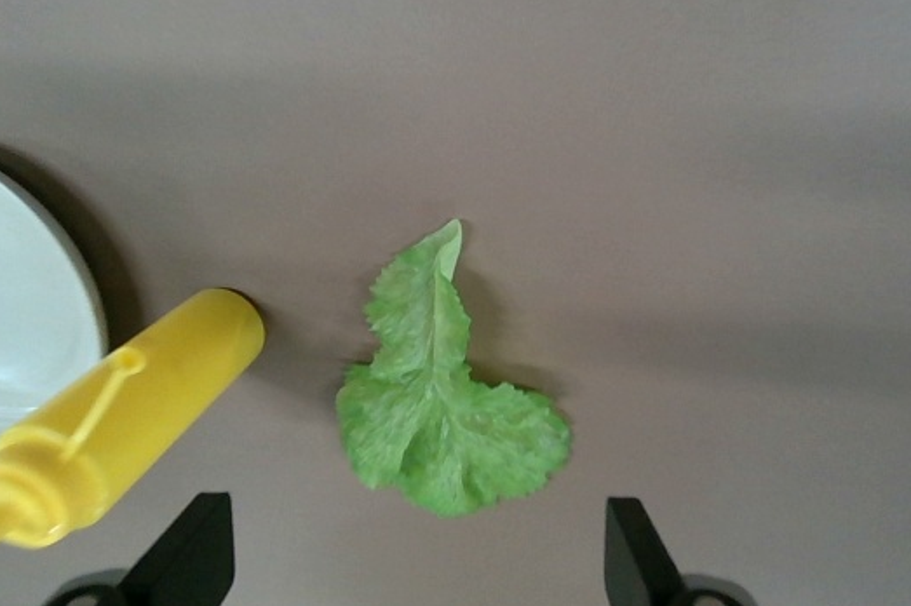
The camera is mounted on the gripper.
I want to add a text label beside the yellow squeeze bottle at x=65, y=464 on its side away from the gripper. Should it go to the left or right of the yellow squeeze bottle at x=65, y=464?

left

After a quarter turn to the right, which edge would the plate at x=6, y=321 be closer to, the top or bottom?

top

